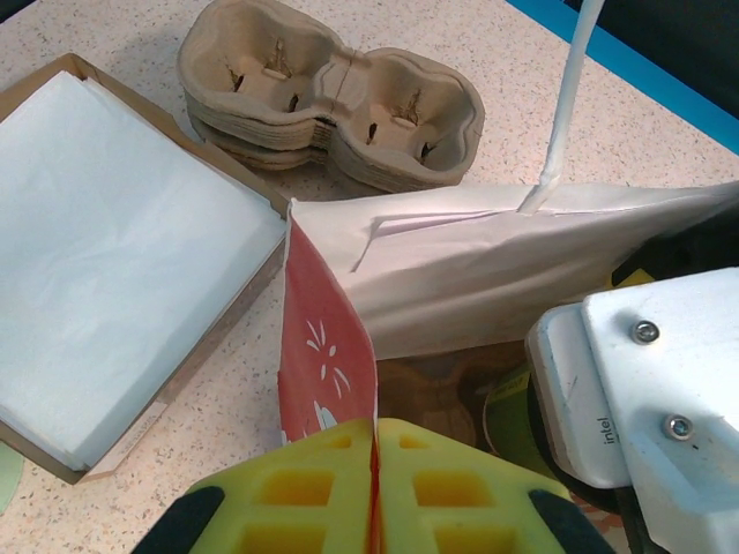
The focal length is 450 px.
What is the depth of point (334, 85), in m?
0.31
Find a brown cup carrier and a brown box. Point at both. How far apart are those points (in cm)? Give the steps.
Brown cup carrier: at (278, 92), depth ≈ 34.8 cm
Brown box: at (73, 64), depth ≈ 32.7 cm
Offset in the image plane ≈ 14.8 cm
Depth offset = 34.8 − 32.7 = 2.1 cm
Total distance = √(offset in the image plane² + depth offset²) = √(14.8² + 2.1²) = 14.9 cm
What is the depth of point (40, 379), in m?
0.28
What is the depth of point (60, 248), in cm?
30.4
